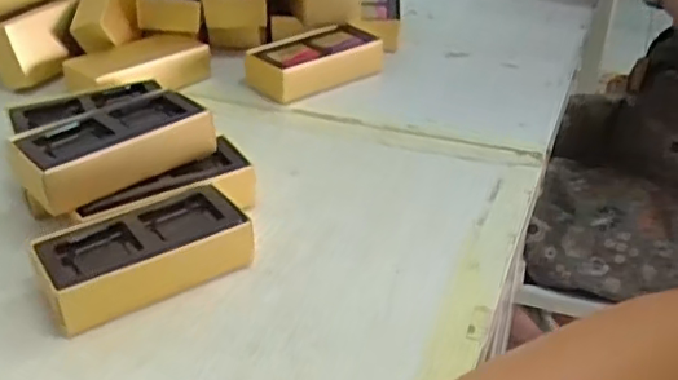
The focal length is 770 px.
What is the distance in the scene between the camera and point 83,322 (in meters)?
0.409

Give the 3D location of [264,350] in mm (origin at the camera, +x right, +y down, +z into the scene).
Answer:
(-39, 85, 407)

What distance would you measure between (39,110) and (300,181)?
0.681 ft

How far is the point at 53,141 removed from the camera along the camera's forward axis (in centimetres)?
47.2

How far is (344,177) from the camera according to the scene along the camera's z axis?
0.551m

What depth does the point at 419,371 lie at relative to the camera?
39.3 cm

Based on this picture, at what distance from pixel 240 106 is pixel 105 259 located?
258mm

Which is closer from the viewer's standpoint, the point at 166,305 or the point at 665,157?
the point at 166,305

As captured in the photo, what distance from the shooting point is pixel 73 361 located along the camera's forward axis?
39.4 centimetres

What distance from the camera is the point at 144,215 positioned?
1.497 feet

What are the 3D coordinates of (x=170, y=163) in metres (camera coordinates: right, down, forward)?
(-0.107, -0.017, 0.486)

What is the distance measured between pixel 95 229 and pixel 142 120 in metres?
0.081

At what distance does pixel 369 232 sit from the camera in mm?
494

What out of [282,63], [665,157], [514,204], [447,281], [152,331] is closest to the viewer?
[152,331]

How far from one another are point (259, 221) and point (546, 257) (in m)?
0.482

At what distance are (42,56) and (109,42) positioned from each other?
0.191ft

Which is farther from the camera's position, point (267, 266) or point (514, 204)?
point (514, 204)

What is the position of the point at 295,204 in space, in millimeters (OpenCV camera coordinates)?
(-29, 10, 520)

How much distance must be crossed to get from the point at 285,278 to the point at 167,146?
0.111 m

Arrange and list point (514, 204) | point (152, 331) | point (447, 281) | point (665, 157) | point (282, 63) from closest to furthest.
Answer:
point (152, 331) → point (447, 281) → point (514, 204) → point (282, 63) → point (665, 157)

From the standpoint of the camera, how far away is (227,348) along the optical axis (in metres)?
0.405

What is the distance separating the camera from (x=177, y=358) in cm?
39.6

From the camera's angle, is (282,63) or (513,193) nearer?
(513,193)
